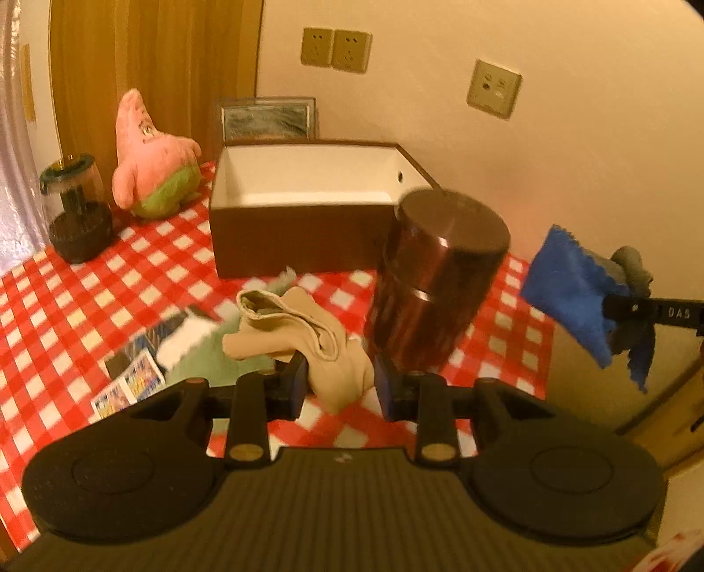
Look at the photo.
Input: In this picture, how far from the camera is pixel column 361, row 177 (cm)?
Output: 64.9 centimetres
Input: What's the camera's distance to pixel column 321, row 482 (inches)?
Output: 2.0 inches
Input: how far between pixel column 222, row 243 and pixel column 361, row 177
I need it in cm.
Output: 35.4 centimetres
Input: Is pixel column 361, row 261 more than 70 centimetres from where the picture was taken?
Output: no
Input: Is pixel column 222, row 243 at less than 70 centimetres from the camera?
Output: yes
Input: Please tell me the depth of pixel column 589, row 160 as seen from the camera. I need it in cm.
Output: 43.3 centimetres
